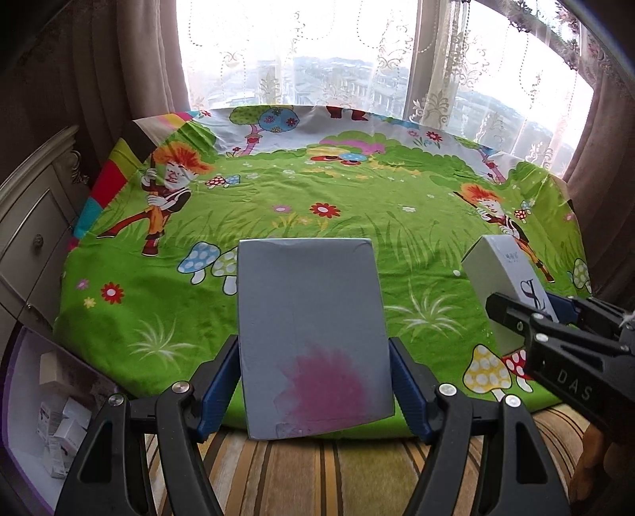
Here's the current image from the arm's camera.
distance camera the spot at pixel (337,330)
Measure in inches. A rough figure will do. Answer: 4 inches
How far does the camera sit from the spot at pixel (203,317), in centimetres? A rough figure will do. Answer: 22 centimetres
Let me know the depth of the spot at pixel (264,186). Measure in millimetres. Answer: 362 millimetres
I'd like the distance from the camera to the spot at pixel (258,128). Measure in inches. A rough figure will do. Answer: 20 inches
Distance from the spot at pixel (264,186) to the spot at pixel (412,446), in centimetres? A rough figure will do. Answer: 38 centimetres
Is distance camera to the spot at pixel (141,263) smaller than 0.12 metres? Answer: nope
